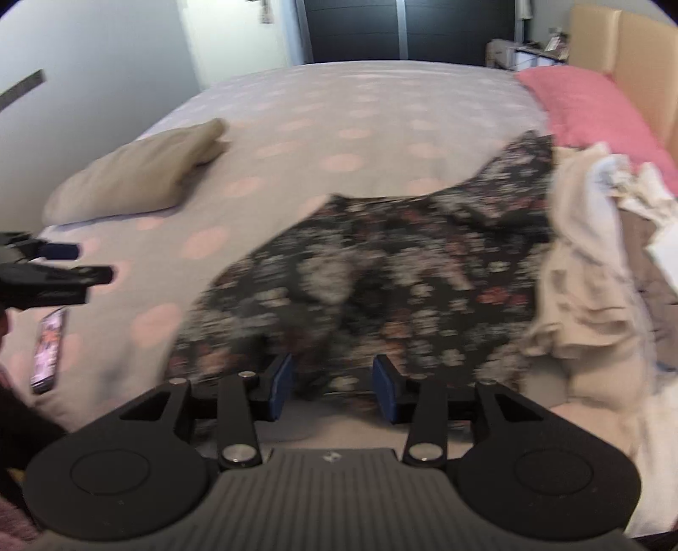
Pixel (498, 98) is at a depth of 804 millimeters.
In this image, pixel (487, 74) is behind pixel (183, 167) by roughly 541 millimeters.
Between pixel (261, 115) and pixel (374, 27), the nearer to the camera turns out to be pixel (261, 115).
